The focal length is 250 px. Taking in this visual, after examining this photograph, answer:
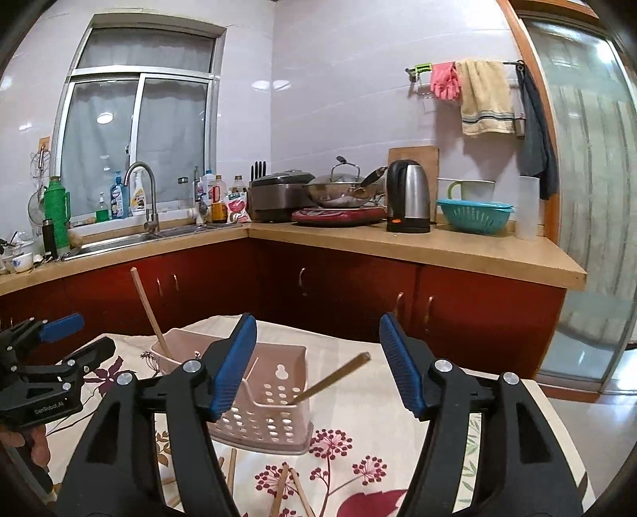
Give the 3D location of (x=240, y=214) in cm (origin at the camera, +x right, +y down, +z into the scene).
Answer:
(-40.8, -21.9, 121.6)

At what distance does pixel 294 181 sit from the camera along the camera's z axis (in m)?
1.095

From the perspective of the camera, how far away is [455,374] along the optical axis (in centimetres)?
7.0

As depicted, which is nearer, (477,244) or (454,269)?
(454,269)

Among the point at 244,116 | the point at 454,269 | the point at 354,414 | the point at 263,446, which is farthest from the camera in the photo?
the point at 244,116

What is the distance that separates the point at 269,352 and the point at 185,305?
28.54 inches

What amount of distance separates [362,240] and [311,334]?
27.3 cm

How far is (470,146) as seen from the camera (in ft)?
2.722

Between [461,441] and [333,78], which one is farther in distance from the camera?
[333,78]

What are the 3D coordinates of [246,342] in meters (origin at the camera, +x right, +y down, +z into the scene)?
(-0.032, 0.038, 0.101)

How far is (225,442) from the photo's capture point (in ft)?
0.792

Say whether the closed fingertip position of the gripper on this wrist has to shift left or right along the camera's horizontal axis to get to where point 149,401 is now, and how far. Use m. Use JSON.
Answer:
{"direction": "left", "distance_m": 0.060}

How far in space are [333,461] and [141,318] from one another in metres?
0.798

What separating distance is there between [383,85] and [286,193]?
2.545 ft

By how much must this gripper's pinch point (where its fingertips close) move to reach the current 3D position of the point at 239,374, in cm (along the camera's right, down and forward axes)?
(-3.4, 1.2, -4.0)

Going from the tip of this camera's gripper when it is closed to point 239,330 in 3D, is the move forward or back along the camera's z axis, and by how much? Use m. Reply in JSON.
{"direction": "back", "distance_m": 0.030}

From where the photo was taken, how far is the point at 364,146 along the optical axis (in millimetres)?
1189

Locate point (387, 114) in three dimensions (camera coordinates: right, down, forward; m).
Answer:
(0.346, -0.714, 1.051)

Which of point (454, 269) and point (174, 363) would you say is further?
point (454, 269)

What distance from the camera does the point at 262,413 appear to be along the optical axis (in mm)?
217

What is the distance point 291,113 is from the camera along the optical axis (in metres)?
1.482

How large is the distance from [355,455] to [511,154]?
110.9cm

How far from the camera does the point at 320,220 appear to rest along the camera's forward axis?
87.4cm

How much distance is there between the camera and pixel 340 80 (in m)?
1.172

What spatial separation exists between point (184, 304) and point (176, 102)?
1.413 meters

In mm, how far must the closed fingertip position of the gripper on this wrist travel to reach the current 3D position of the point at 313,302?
698

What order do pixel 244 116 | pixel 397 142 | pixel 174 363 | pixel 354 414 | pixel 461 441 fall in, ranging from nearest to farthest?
pixel 461 441
pixel 174 363
pixel 354 414
pixel 397 142
pixel 244 116
